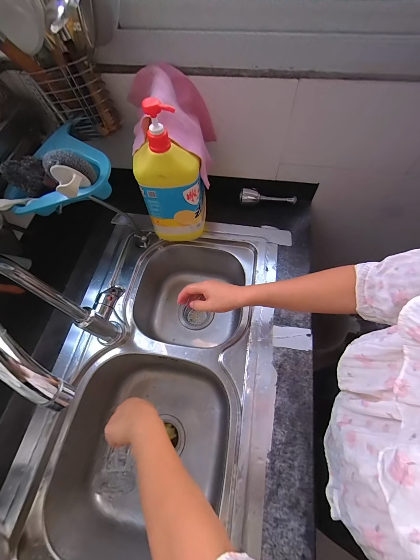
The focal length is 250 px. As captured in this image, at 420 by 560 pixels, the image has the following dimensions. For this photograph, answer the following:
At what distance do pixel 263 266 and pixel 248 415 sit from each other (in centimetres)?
33.3

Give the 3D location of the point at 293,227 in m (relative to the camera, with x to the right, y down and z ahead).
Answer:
(0.227, -0.143, 0.673)

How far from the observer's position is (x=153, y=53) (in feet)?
1.636

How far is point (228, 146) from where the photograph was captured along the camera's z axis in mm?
615

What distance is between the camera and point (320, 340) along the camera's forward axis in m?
0.927

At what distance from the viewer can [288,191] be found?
0.684 meters

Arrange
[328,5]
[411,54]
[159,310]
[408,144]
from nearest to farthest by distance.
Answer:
[328,5] → [411,54] → [408,144] → [159,310]

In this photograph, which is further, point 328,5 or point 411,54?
point 411,54

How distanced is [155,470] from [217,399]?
0.364 m

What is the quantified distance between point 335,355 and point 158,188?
84.1 centimetres

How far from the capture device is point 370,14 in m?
0.387

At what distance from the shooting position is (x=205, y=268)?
2.525 ft

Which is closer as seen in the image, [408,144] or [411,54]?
[411,54]

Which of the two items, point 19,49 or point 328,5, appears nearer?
point 328,5

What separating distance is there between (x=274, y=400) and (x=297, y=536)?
0.633 feet

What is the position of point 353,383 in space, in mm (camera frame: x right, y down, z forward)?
(193, 140, 332)

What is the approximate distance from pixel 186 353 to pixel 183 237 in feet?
0.934

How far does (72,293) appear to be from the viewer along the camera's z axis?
613mm

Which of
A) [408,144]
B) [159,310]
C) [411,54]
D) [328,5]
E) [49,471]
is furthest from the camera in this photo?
[159,310]

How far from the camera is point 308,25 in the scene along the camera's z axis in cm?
40.2

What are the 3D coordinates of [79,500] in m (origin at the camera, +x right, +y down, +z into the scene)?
(-0.250, 0.422, 0.474)

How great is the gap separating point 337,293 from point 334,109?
1.317 feet

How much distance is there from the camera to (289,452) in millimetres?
442
